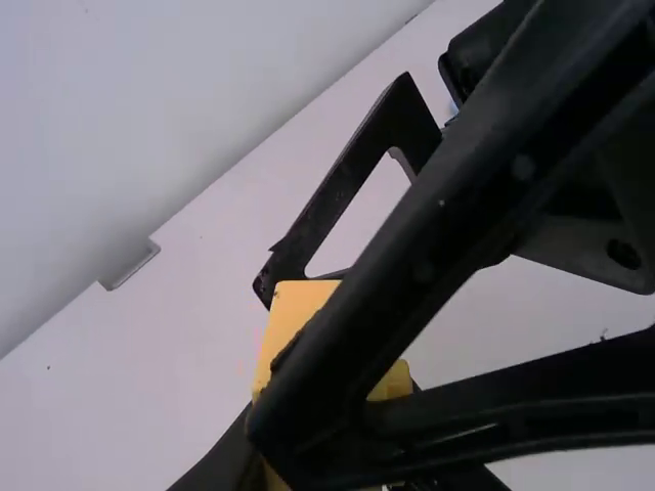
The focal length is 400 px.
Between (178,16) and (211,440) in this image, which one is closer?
(211,440)

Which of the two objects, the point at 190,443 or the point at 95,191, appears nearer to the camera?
the point at 190,443

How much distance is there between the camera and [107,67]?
0.359 metres

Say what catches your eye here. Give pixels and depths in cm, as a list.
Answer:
- yellow block (293,310): 7.8 cm

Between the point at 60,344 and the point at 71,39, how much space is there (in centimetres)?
26.9

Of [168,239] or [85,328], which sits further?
[168,239]

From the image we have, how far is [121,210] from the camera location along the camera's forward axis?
0.423m

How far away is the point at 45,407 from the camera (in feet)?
1.079

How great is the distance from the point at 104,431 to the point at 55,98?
0.279 metres

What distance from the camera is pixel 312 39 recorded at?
1.720 ft

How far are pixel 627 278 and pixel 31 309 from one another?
48.2 cm

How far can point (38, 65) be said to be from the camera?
321mm

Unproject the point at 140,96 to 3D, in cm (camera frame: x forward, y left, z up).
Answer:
(39.1, 19.3, 15.1)

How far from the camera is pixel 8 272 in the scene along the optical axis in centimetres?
36.6

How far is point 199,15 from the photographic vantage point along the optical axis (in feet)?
1.317

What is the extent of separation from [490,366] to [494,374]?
24.9cm

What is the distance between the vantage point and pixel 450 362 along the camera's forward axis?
0.946 ft

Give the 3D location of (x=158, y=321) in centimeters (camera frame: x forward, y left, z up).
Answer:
(36.1, 16.2, -6.6)
